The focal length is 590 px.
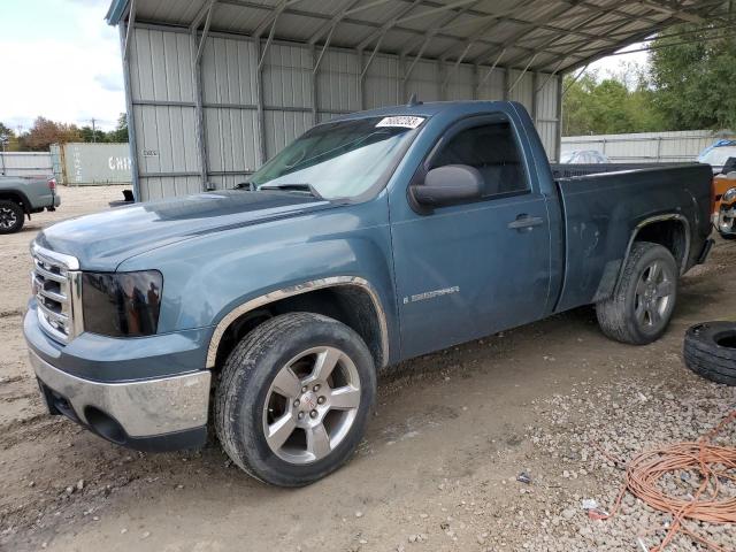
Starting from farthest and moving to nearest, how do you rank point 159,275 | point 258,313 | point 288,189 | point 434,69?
point 434,69 > point 288,189 > point 258,313 > point 159,275

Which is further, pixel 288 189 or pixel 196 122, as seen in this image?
pixel 196 122

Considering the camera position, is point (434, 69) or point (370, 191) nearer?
point (370, 191)

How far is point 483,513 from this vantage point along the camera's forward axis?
2.79 metres

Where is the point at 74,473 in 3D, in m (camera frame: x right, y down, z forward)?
(-1.61, 1.08, 3.25)

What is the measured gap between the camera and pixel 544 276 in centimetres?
399

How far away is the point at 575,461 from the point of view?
319 centimetres

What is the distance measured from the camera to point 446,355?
4.93 meters

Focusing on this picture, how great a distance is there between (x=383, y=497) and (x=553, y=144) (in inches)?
775

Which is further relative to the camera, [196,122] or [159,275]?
[196,122]

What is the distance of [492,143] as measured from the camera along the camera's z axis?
3912 mm

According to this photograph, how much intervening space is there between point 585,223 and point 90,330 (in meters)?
3.29

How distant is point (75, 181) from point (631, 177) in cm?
4238

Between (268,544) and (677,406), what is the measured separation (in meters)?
2.75

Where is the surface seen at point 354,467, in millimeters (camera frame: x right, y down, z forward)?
(-72, 1041, 3229)

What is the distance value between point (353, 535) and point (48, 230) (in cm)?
225

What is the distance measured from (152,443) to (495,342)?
3351mm

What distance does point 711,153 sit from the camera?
45.9 feet

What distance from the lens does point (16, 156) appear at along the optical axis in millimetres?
39031

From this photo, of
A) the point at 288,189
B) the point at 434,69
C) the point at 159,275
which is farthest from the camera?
the point at 434,69

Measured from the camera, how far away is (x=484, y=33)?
15.6 m

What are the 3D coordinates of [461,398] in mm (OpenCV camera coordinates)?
(648, 847, 4109)

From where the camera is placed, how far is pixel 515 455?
10.8 feet
